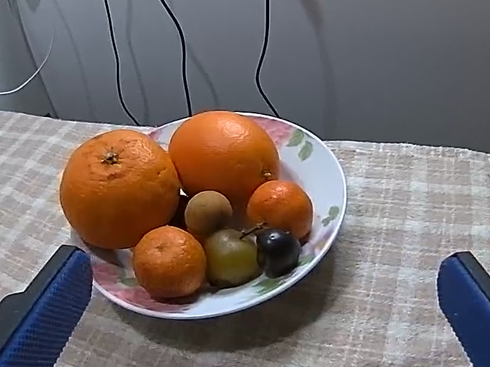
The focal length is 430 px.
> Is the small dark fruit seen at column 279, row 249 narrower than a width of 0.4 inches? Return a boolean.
False
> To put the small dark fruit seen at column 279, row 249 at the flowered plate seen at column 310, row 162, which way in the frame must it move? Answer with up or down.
Up.
